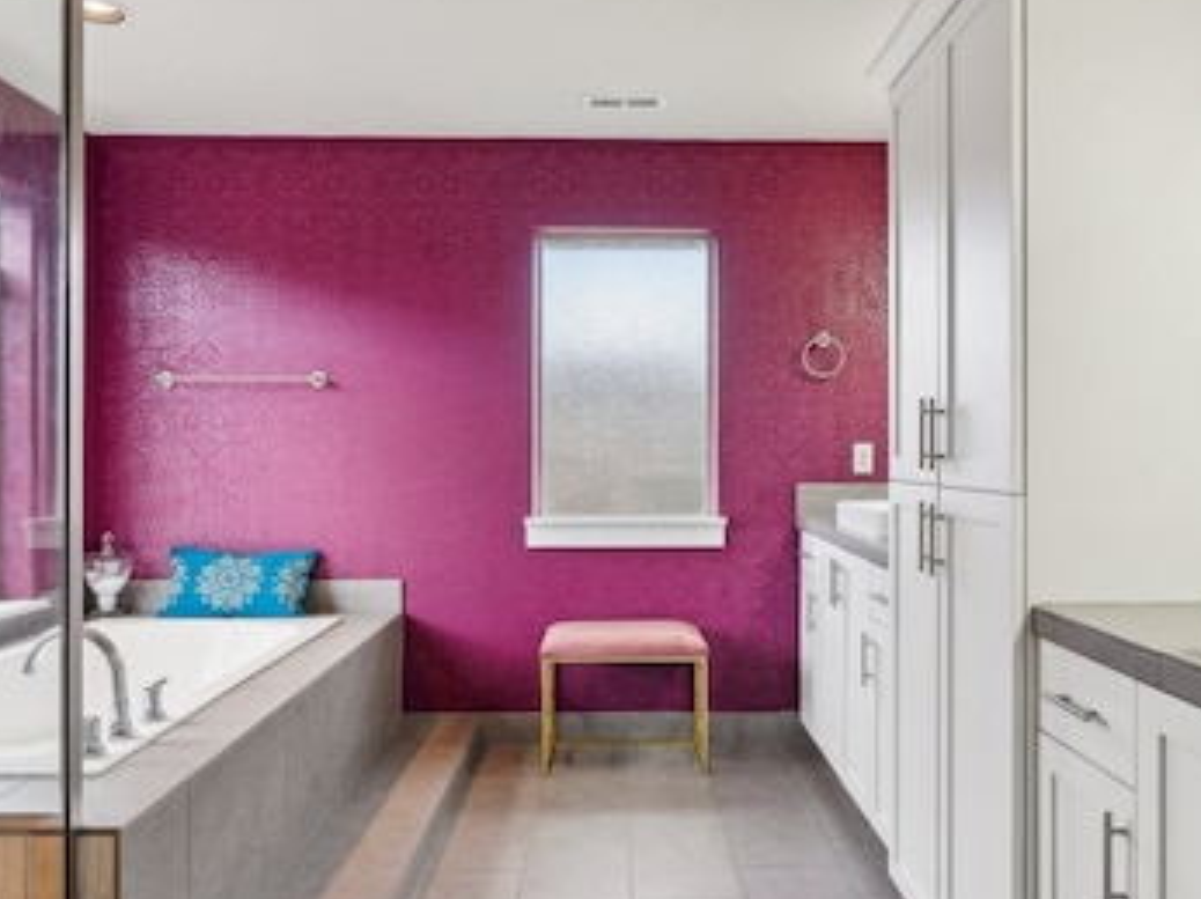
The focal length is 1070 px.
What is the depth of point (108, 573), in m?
4.148
